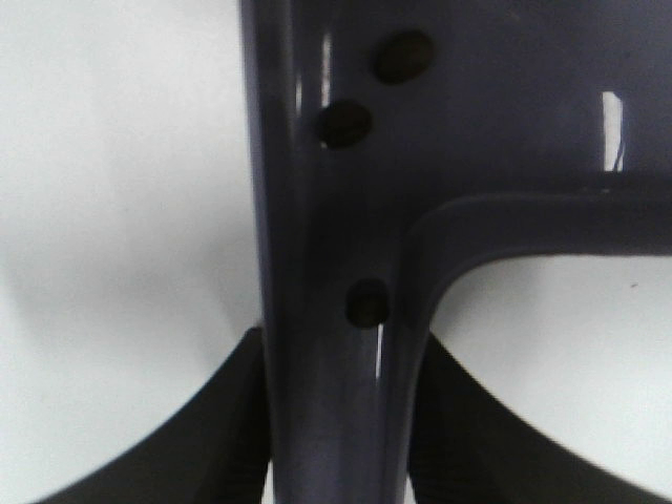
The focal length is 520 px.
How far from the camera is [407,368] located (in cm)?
10.9

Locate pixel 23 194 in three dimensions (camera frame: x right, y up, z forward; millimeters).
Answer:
(-56, 6, 95)

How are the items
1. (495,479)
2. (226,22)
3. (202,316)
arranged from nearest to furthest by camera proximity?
(495,479) < (226,22) < (202,316)

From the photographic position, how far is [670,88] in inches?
3.81

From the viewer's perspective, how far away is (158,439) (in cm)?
7.5

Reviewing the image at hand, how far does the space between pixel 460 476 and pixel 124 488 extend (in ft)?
0.145

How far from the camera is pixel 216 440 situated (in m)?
0.074

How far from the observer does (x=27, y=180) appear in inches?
3.70

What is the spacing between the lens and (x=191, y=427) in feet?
0.255

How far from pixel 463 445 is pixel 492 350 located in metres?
0.047

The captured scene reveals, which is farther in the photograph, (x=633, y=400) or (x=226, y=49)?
(x=633, y=400)

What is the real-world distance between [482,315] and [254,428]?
5.3 centimetres

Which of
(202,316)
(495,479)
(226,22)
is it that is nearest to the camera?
(495,479)

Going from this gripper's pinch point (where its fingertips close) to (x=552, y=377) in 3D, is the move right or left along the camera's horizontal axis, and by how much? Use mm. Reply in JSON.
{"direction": "right", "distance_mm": 50}

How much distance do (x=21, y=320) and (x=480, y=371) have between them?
9.9cm

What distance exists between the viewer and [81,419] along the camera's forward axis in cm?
12.1

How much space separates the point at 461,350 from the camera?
0.116 m

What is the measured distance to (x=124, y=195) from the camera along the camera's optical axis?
95mm

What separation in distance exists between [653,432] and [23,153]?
0.148 metres

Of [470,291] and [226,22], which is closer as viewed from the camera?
[226,22]

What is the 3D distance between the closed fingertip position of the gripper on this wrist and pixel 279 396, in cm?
1.5

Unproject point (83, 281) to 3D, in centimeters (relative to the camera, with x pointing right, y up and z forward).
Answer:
(-5.0, -1.0, 10.4)

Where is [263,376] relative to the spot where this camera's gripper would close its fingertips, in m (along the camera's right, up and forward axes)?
(-0.014, 0.003, -0.021)

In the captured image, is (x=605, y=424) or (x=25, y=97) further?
(x=605, y=424)

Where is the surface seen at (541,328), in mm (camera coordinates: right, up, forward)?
(45, -22, 114)
